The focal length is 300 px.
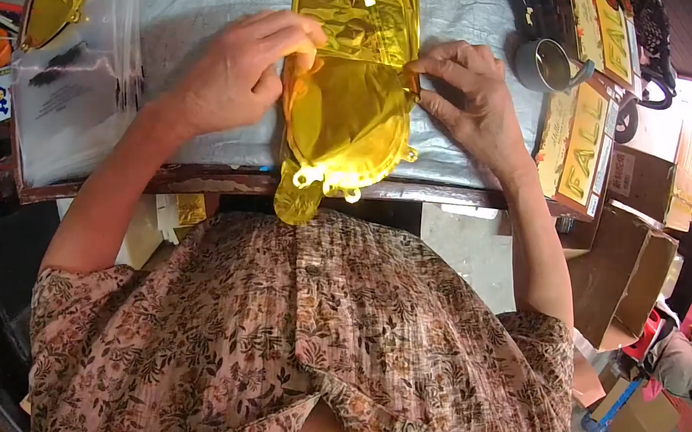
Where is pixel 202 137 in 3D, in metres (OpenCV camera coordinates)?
(-0.147, -0.086, 0.285)

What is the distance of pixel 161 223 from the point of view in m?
0.90

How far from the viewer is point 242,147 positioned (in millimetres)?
289

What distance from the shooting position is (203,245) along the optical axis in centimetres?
31.4

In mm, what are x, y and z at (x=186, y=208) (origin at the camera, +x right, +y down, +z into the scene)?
(-515, -33, 888)

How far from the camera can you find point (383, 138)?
28.2cm

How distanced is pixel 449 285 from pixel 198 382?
0.842ft

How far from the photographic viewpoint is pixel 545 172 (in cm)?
33.2

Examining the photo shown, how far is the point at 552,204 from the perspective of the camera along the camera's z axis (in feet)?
1.13

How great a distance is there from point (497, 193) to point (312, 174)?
0.22 meters

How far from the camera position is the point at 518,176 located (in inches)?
10.31

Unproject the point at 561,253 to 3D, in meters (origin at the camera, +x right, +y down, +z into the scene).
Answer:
(0.248, 0.035, 0.280)

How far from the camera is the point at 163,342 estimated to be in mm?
178

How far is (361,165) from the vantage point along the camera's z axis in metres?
0.28
